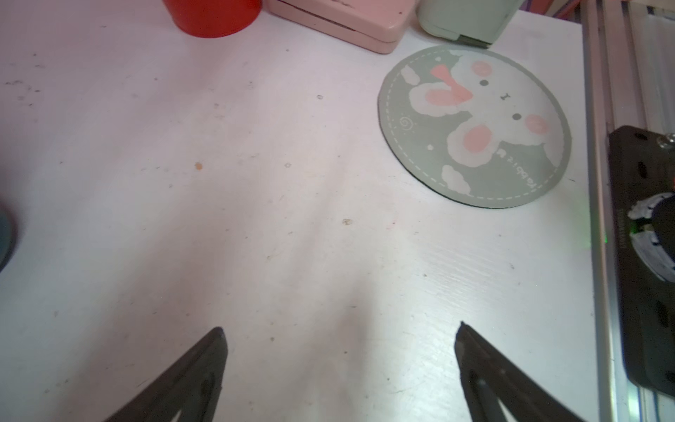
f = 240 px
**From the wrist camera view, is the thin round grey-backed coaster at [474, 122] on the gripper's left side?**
no

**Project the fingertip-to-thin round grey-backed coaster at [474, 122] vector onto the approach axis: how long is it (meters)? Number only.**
0.167

